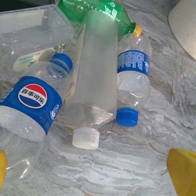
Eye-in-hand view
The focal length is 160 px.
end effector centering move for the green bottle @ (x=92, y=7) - Right by 10 millimeters; up by 93 millimeters
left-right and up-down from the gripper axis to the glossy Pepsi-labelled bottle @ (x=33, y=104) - Left by 48 millimeters; up by 4 millimeters
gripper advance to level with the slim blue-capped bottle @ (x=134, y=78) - 150 millimeters
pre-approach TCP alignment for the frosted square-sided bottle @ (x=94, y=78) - Right by 10 millimeters; up by 10 millimeters
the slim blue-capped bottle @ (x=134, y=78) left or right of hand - Right
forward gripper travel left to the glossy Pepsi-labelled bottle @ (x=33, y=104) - 59 millimeters
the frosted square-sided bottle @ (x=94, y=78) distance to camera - 195 millimeters
